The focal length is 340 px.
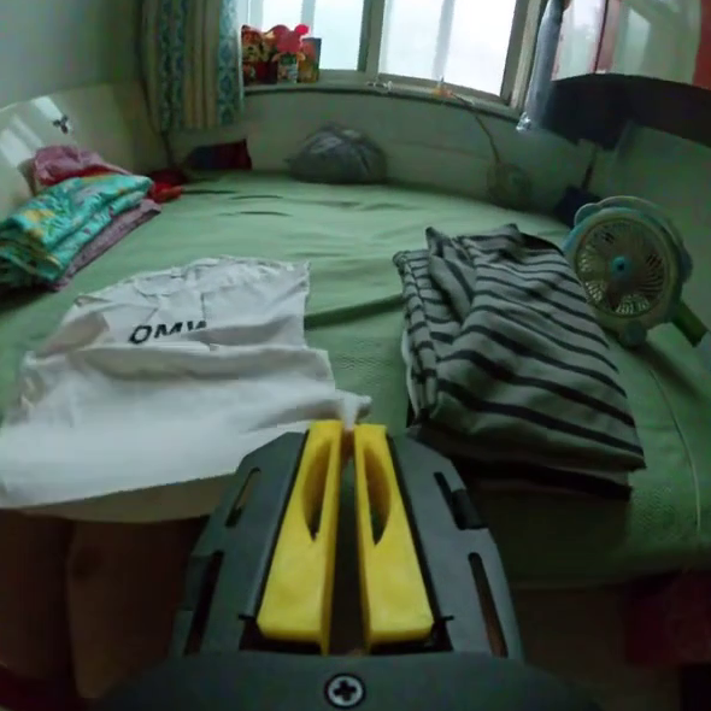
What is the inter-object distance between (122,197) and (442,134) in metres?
1.33

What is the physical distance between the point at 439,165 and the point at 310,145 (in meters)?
0.59

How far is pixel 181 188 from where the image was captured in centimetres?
121.8

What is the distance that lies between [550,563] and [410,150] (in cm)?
167.8

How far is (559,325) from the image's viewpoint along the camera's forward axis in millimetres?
346

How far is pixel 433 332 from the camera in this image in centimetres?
30.6

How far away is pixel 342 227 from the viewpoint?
0.94 metres

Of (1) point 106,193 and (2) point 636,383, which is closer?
(2) point 636,383

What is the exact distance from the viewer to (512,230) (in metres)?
0.47

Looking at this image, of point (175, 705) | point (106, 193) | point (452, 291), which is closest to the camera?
point (175, 705)

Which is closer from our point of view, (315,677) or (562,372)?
(315,677)

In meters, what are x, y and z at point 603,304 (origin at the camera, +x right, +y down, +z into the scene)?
(0.546, -0.143, 0.646)

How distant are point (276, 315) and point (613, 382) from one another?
482 mm

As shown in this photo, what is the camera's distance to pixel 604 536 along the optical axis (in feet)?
1.04

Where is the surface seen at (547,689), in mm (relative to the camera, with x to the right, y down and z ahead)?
(32, 52, 31)

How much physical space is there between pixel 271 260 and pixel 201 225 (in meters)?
0.40

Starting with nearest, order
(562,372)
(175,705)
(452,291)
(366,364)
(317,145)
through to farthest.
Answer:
(175,705), (562,372), (452,291), (366,364), (317,145)

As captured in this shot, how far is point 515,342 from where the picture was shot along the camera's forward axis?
0.973 ft

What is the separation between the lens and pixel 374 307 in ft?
1.90

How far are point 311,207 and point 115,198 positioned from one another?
62.6 cm

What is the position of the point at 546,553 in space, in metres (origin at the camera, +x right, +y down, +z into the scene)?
(0.232, 0.223, 0.315)

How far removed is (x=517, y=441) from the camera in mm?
250

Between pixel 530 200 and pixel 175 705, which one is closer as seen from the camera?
pixel 175 705
